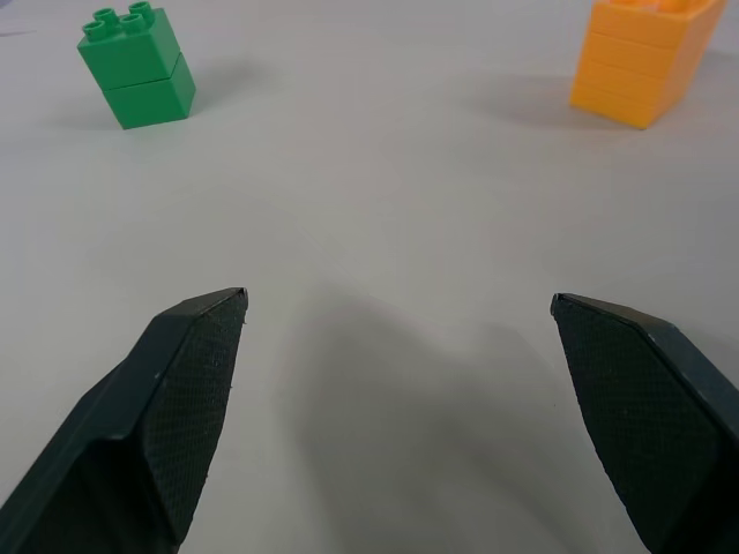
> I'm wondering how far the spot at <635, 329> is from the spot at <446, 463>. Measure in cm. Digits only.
4.7
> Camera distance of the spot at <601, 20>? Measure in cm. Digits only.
16.2
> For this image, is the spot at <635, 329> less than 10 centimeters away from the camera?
Yep
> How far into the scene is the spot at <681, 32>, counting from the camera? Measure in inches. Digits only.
5.8
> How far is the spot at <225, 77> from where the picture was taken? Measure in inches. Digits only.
9.4
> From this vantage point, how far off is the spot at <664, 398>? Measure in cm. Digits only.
6.6
